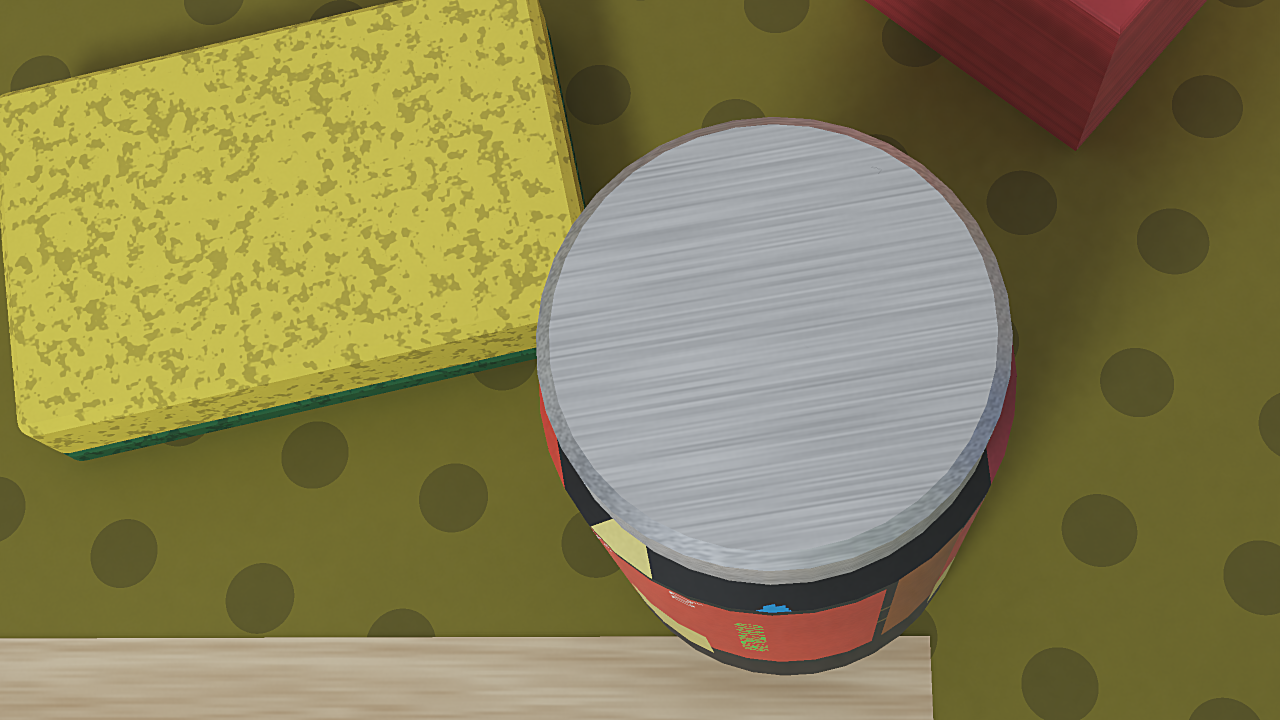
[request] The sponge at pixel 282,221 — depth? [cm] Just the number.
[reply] 31.1
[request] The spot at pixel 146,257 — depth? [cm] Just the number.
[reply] 31.2
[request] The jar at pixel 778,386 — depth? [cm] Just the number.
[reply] 19.8
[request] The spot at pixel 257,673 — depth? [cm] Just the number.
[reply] 31.0
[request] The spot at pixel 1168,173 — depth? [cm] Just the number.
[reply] 32.0
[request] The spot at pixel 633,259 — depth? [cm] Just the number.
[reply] 20.5
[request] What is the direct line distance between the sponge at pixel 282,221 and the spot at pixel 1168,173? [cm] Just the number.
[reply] 17.6
